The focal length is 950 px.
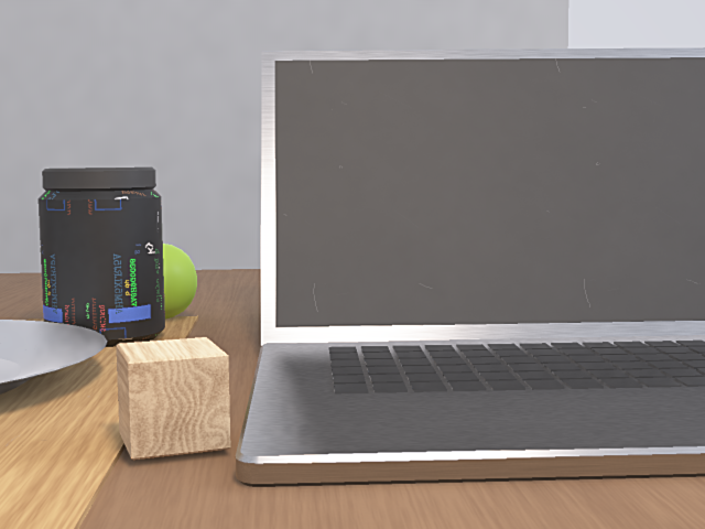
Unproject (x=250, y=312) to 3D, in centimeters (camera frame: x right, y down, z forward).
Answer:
(-8.4, 3.9, 78.0)

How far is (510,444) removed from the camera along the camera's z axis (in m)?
0.371

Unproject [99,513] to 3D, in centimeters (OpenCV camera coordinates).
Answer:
(-8.9, 8.8, 33.5)

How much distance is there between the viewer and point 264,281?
0.598 metres

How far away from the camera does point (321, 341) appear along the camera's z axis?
58.6 centimetres

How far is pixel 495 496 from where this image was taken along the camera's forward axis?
1.144 feet

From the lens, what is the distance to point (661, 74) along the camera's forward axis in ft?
2.182

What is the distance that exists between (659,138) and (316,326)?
26.8cm

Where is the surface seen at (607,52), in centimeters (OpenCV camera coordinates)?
(17.9, -14.9, 67.1)

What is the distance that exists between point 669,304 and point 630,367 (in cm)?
11.8

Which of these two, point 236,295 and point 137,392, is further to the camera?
point 236,295

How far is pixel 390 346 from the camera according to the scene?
0.569m

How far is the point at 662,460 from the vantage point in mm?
365

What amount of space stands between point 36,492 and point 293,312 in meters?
0.261

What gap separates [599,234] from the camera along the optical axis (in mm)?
619

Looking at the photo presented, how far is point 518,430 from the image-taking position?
15.39 inches

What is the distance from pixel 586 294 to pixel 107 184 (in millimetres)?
314

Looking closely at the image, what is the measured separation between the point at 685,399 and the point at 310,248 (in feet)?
0.843

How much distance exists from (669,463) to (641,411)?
0.055 m
